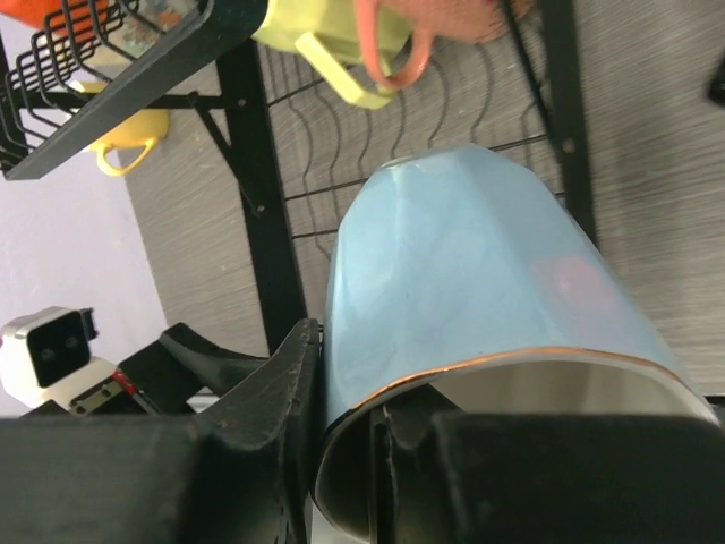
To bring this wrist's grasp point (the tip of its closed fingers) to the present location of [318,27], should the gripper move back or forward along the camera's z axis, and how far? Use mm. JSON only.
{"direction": "forward", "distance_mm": 142}

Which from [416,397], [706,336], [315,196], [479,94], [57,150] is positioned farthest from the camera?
[315,196]

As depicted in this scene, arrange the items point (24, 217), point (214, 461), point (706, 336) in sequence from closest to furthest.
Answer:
1. point (214, 461)
2. point (706, 336)
3. point (24, 217)

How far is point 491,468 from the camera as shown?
0.032m

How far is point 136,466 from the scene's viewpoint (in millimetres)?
32

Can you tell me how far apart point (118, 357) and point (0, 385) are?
6.51 inches

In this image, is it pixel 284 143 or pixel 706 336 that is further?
pixel 284 143

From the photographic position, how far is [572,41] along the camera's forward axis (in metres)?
0.263

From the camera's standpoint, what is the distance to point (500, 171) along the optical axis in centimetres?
13.7

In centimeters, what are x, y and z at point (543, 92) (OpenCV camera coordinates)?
(9.1, -9.0, 24.8)

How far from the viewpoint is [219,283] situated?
2.108 ft

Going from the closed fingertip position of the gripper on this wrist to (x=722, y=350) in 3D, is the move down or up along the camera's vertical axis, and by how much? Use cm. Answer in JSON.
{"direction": "down", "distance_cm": 2.4}

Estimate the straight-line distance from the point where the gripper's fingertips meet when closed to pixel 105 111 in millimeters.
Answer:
131

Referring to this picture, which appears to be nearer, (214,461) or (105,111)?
(214,461)

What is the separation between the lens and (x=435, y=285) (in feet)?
0.335

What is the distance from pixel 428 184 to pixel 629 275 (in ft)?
0.741

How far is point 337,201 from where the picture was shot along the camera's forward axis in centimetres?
43.6

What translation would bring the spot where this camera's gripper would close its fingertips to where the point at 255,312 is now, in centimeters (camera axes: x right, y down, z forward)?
(-12.4, 2.9, 44.7)

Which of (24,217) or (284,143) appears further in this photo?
(24,217)

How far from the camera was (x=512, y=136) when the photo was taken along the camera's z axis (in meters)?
0.332

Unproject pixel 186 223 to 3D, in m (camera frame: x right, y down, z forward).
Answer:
(-0.243, -0.066, 0.670)

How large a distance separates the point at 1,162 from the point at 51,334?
110mm

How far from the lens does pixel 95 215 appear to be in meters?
0.811

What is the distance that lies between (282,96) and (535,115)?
234mm

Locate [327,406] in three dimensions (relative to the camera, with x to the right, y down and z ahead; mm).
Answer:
(-7, 27, 98)

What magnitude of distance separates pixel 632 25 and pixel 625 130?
5.6 centimetres

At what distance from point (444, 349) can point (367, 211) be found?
0.188 ft
